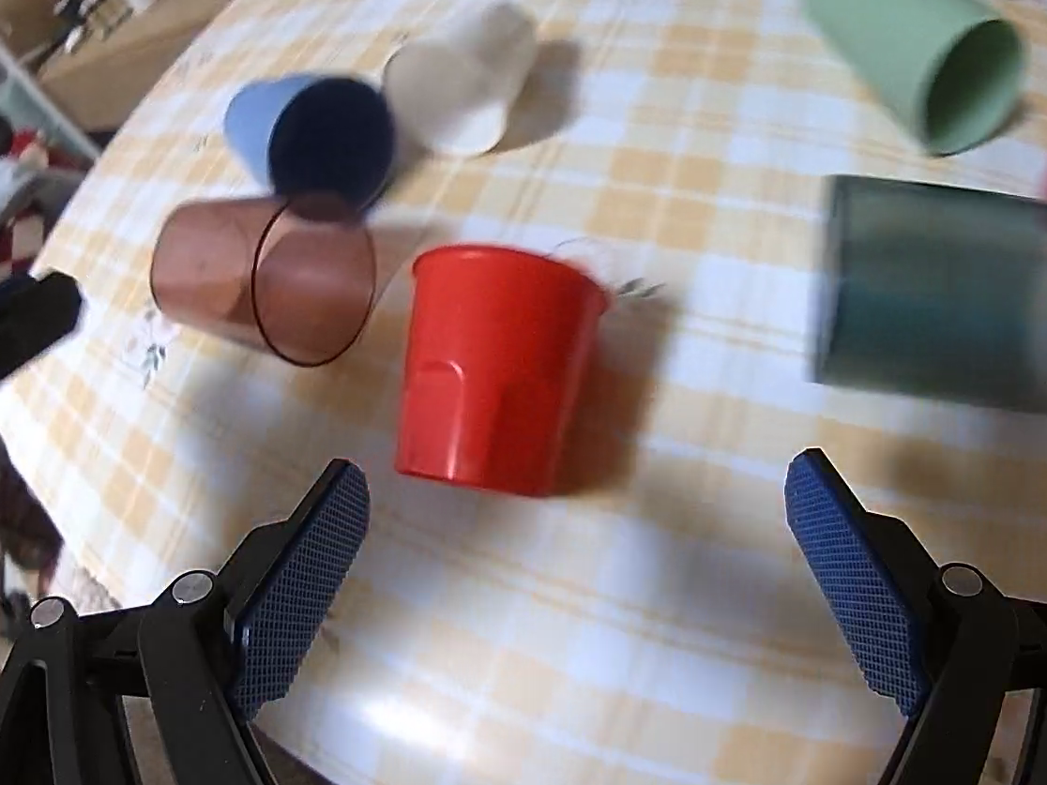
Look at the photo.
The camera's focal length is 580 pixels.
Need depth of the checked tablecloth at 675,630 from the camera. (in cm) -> It's roughly 15.7 centimetres from the lens.
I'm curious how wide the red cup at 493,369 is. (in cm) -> 5.3 centimetres
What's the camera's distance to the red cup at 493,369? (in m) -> That's 0.154 metres.
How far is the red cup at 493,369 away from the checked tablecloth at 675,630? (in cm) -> approx 9.8 centimetres
